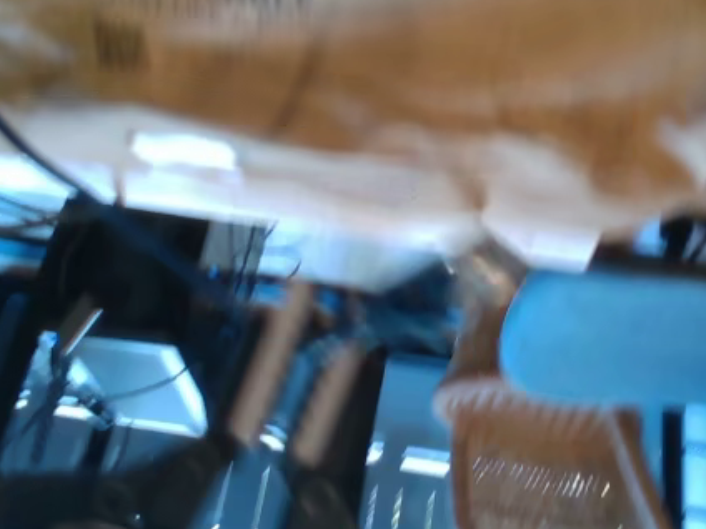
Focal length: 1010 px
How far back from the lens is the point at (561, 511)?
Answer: 2.20 meters
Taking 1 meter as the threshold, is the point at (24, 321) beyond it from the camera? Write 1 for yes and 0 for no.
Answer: 1
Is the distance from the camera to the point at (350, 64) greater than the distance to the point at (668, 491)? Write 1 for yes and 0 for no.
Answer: 0
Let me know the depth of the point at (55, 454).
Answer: 2.00 meters
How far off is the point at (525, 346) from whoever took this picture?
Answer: 1.50 meters
